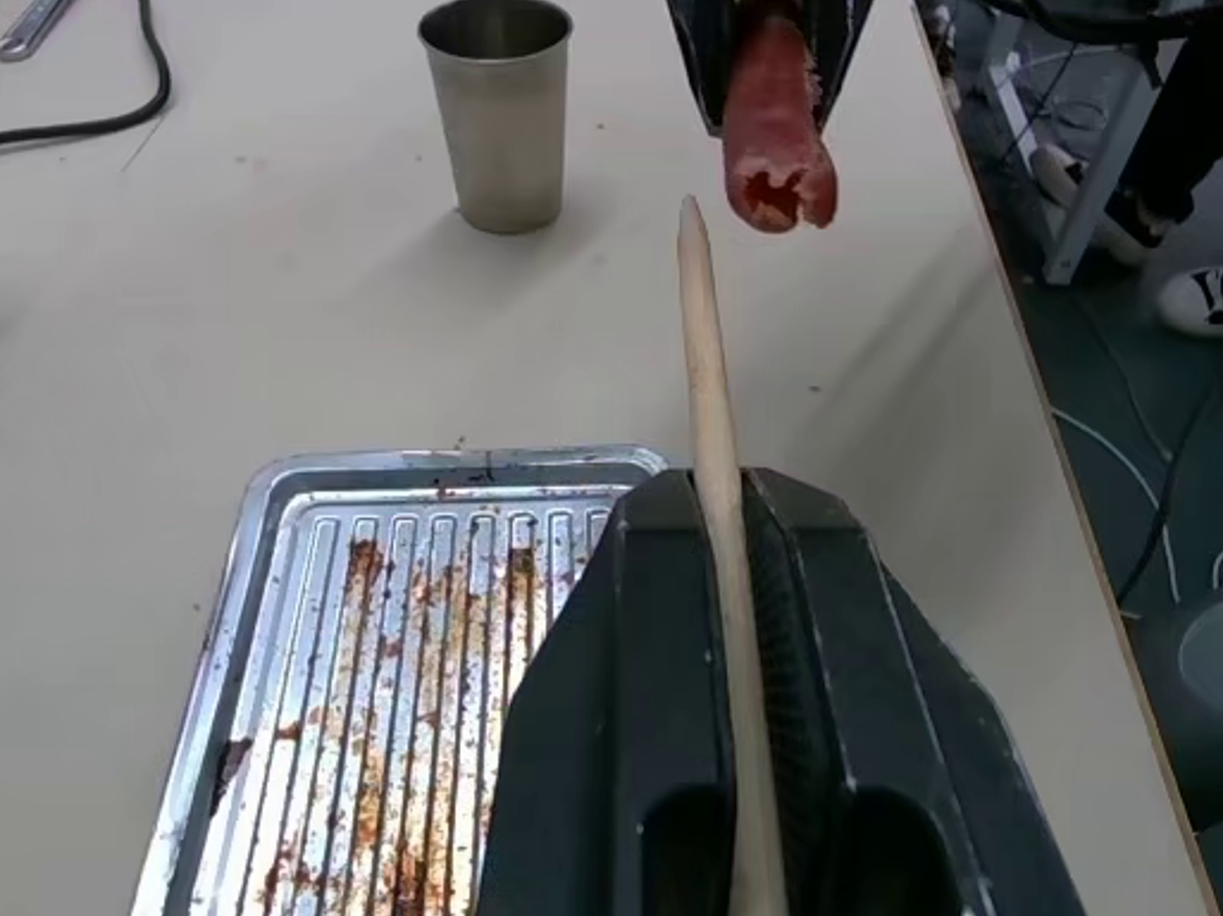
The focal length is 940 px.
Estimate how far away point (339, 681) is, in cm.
26.2
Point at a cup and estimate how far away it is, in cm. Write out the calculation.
Location: (499, 108)
Edges: (439, 113), (563, 113)
Apparent size = 563 - 439 = 124 px
True size ~ 5.0 cm
Depth = focal length * true size / apparent size = 940 * 5.0 / 124 = 37.9 cm
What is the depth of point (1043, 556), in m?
0.293
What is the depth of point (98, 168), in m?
0.445
